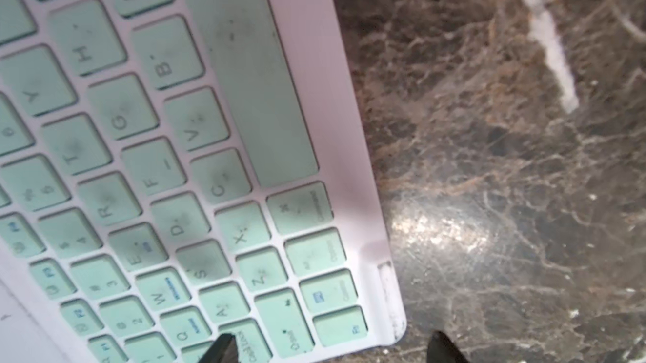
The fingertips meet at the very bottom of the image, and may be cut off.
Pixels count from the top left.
The green keypad at 277,305 lies to the gripper's left.
Reaching the mint-green keypad at 163,43 means the fingers travel 1.7 inches left, 3.0 inches up and 1.0 inches forward.
Moving straight along its axis, the tool tip reaches the level of the green keypad at 277,305 after 1.0 inches.
